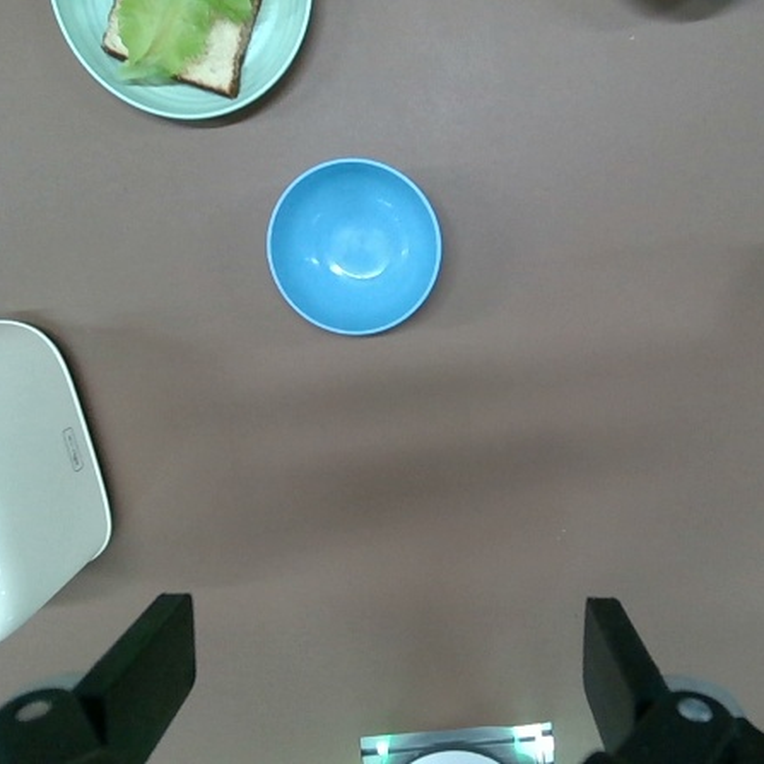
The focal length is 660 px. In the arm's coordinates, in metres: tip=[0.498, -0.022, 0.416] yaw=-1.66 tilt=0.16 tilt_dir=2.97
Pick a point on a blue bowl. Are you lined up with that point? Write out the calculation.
Blue bowl: pixel (354, 233)
Going straight down, the gripper lands at: (428, 315)
Gap right in the image ≈ -0.059 m
Gap up in the image ≈ 0.072 m
Image right, in the arm's axes = (cos(yaw), sin(yaw)) = (cos(-1.66), sin(-1.66)) = (-0.089, -0.996)
Image up, in the arm's axes = (-sin(yaw), cos(yaw)) = (0.996, -0.089)
Move = gap right * image right + gap up * image up = -0.059 * (-0.089, -0.996) + 0.072 * (0.996, -0.089) = (0.077, 0.052) m
Goal = tip + move = (0.498, -0.022) + (0.077, 0.052) = (0.575, 0.030) m
Length of the move = sqrt(0.077^2 + 0.052^2) = 0.093 m
Lined up (within 0.02 m)? 0.093 >= 0.02, so no
